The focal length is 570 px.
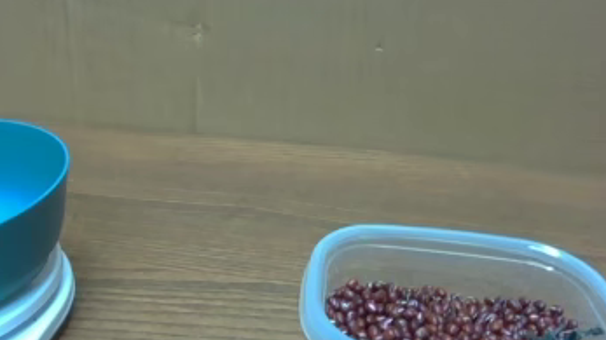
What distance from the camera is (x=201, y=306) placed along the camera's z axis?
1.247 feet

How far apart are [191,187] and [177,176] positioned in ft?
0.084

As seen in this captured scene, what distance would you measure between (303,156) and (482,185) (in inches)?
7.16

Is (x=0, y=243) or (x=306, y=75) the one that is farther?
(x=306, y=75)

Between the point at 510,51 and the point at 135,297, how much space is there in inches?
16.83

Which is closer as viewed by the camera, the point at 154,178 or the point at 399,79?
the point at 154,178

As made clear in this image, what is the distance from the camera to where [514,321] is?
12.88 inches

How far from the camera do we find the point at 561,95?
23.31 inches

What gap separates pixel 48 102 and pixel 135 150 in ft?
0.477

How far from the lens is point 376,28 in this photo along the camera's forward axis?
0.580 meters

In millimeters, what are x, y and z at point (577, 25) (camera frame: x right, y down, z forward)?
(260, -139, 564)

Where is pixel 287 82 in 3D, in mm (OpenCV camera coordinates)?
(-18, -94, 610)

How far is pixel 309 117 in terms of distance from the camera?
0.624 m

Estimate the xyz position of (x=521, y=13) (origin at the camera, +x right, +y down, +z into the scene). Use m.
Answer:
(0.208, -0.151, 0.563)

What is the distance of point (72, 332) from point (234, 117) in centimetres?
33.5

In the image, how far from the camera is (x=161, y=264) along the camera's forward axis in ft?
1.373

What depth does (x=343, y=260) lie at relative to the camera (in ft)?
1.114

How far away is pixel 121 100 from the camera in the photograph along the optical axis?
0.634 meters

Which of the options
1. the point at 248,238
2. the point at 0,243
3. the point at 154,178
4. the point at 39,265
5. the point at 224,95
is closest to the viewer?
the point at 0,243

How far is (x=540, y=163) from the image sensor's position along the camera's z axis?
24.57 inches

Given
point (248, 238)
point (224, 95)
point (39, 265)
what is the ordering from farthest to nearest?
point (224, 95) → point (248, 238) → point (39, 265)

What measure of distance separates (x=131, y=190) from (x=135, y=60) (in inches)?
6.90

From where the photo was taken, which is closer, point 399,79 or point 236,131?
point 399,79
